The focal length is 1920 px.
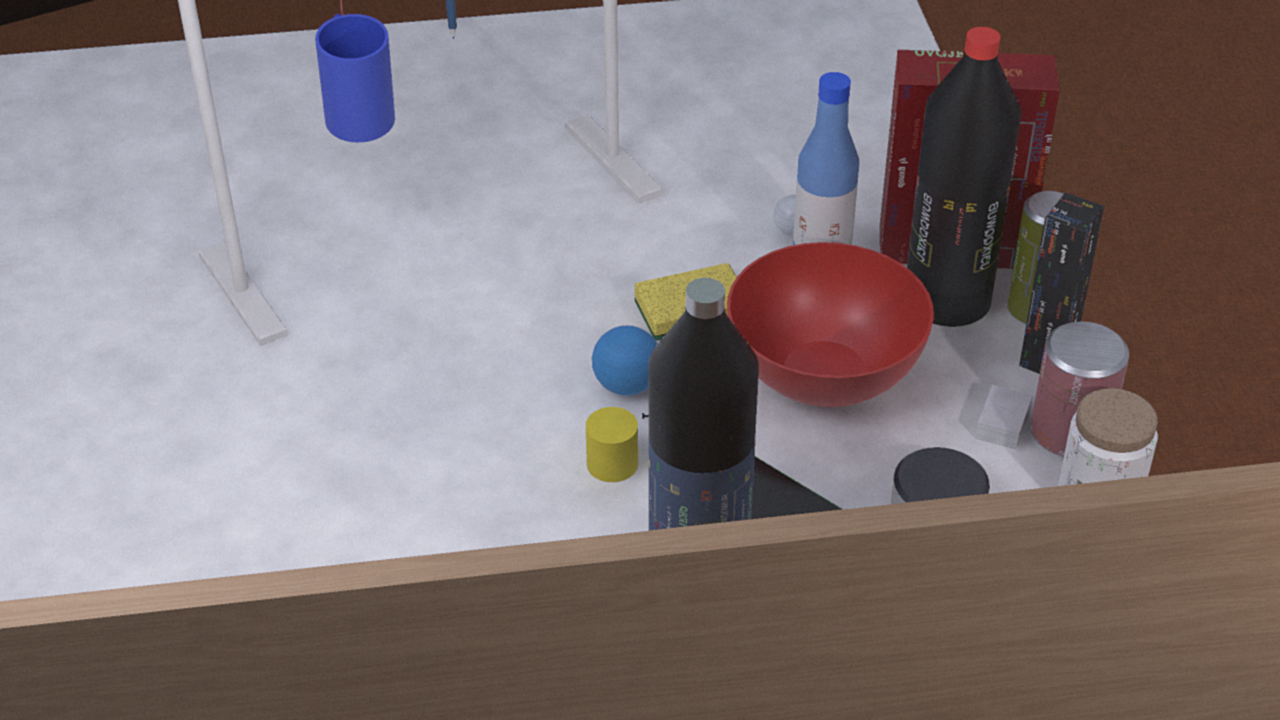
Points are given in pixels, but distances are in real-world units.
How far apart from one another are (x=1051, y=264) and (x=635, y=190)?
486mm

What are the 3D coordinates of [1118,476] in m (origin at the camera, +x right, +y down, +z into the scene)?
(0.413, 0.101, 1.658)

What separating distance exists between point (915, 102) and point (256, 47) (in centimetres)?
85.0

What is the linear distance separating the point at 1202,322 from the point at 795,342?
5.226 ft

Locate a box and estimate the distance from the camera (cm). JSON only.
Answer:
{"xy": [1061, 273], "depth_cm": 176.6}

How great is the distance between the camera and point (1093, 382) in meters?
1.700

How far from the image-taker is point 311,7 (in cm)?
399.4

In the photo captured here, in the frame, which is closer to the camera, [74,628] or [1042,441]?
[74,628]

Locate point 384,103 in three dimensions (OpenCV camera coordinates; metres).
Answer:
(-0.242, -0.243, 1.821)

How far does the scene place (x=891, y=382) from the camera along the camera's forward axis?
1.767 meters

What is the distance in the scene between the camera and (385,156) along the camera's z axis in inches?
83.37

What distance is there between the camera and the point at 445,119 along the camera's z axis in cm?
216.8

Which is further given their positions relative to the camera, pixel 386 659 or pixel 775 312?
pixel 775 312

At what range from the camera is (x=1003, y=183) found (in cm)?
180.2

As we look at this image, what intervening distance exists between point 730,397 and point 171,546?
21.32 inches

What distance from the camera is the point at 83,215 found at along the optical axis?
80.45 inches

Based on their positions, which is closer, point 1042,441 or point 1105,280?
point 1042,441

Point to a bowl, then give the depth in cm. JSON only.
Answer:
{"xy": [831, 321], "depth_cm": 189.3}

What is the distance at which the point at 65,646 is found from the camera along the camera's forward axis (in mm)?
1077
